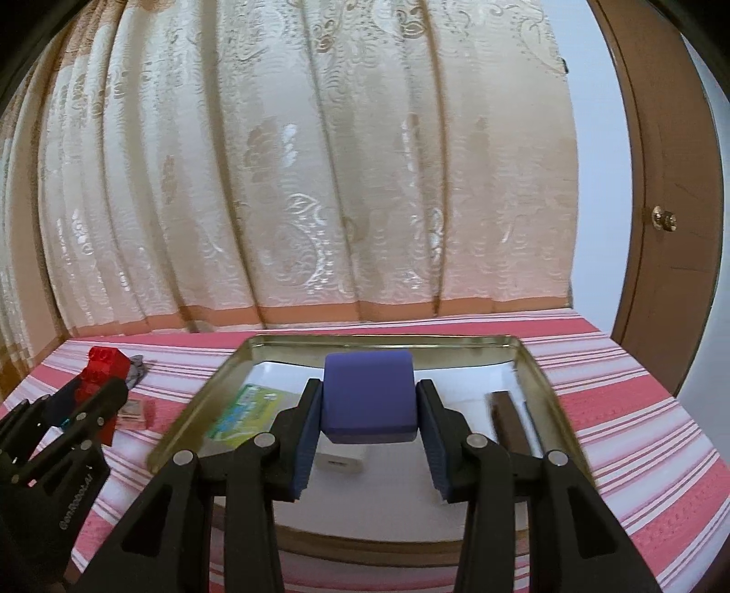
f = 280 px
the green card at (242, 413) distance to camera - 20 cm
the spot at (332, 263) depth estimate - 38 cm
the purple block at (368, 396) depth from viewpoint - 11 cm
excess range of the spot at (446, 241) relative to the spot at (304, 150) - 5 cm
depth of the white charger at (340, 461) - 18 cm
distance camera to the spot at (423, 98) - 28 cm
